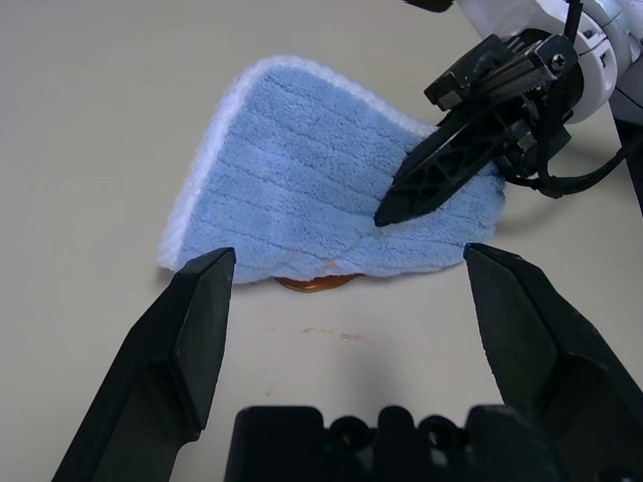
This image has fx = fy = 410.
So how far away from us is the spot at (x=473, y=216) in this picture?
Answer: The camera is 245 mm from the spot at (x=473, y=216).
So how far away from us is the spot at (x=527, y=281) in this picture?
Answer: The camera is 93 mm from the spot at (x=527, y=281).
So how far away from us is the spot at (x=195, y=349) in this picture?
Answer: The camera is 89 mm from the spot at (x=195, y=349).
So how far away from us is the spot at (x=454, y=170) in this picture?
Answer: The camera is 208 mm from the spot at (x=454, y=170).
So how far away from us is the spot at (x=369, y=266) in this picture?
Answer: The camera is 223 mm from the spot at (x=369, y=266).
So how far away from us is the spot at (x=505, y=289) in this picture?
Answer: The camera is 98 mm from the spot at (x=505, y=289).
